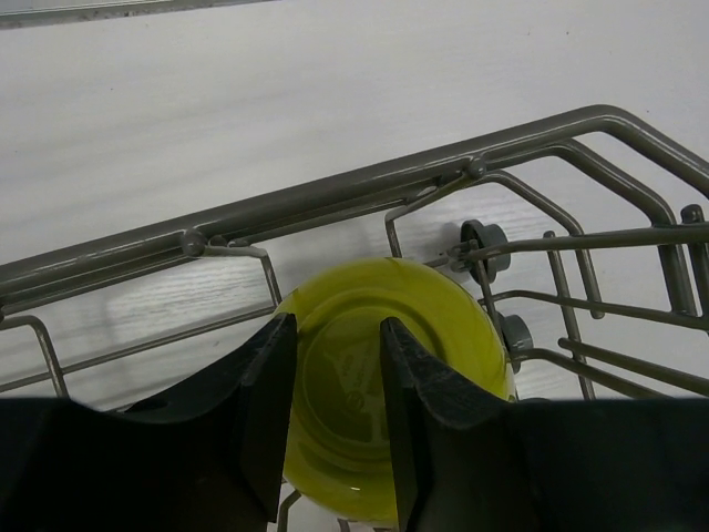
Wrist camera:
Am I, at my fingertips, closer than 0.02 m to the lime green bowl at 338,462? Answer: No
Please say whether the dish rack at 400,187 lies to the right of the robot's hand. Answer: Yes
